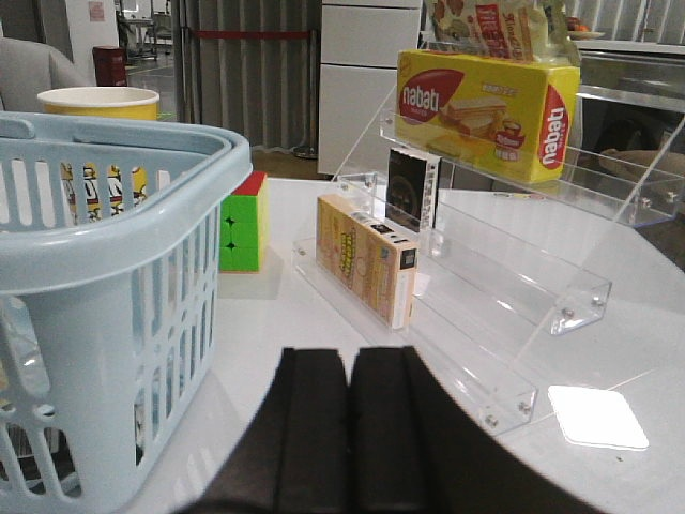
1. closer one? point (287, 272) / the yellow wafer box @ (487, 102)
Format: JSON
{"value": "yellow wafer box @ (487, 102)"}
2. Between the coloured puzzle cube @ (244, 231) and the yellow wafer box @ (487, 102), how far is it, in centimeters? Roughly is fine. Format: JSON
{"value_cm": 28}
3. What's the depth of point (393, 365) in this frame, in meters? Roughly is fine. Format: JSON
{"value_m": 0.11}
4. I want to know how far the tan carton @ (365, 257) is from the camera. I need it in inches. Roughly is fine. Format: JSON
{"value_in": 20}
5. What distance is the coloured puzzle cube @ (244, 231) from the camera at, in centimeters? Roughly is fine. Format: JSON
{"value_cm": 56}
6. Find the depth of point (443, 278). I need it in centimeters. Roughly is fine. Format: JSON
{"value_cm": 58}
